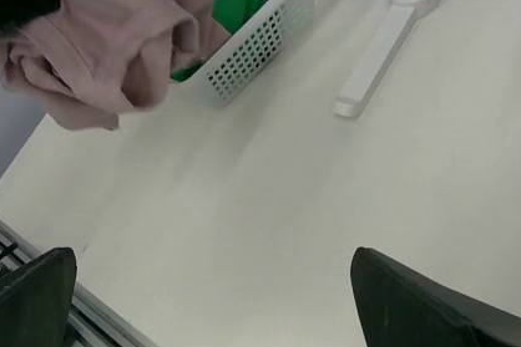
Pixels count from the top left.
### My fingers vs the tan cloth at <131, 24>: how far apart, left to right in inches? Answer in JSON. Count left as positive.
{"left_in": 2.8}

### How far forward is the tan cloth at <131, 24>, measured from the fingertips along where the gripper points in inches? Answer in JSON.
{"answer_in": 11.7}

